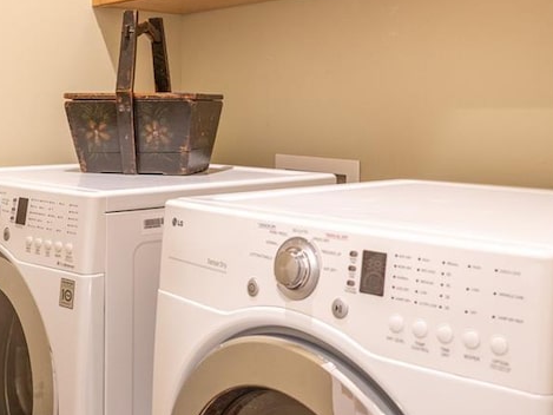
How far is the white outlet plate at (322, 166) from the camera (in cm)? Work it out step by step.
Edges: (274, 164), (360, 172)
True size ≈ 22.9 cm
Apparent size = √((360 − 274)² + (172 − 164)²) = 86 px
Focal length ≈ 800 px
Depth = focal length × true size / apparent size = 800 × 22.9 / 86 = 213.0 cm
